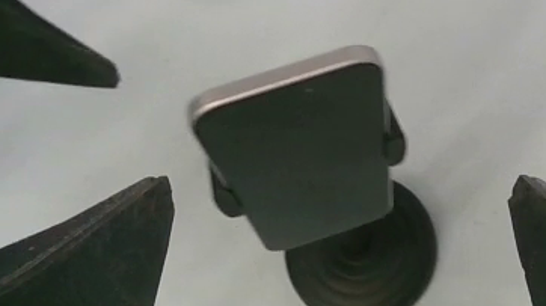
State whether the fingertips appear to the right or left of the phone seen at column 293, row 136 in the image.
Answer:
right
To end up at the disc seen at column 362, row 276, does the phone have to move farther from the camera or closer to it?
Answer:
farther
Judging by the photo, is the disc left of the gripper fingertips or right of them?
Answer:
right
Take the disc as the reference point: in the frame, is the phone up or down from it?
Answer:
up
